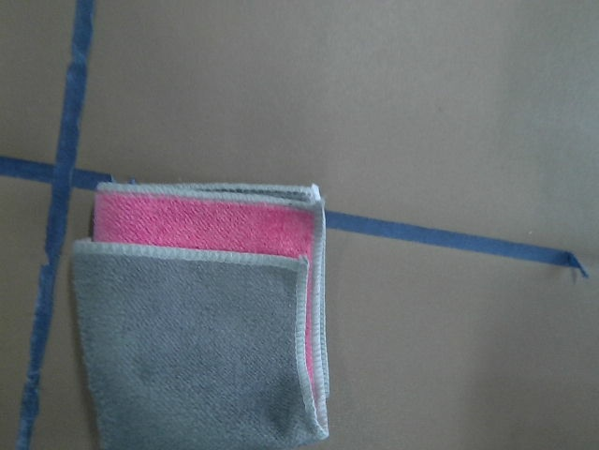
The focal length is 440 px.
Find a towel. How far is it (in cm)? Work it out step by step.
Location: (197, 330)
Opposite edges: (79, 315), (324, 315)
Size in the image = 324 - 79 = 245 px
Physical size: about 13.2 cm
Depth = focal length * physical size / size in the image = 440 * 13.2 / 245 = 23.7 cm
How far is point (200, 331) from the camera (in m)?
0.233
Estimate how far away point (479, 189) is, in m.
0.273
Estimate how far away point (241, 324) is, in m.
0.236
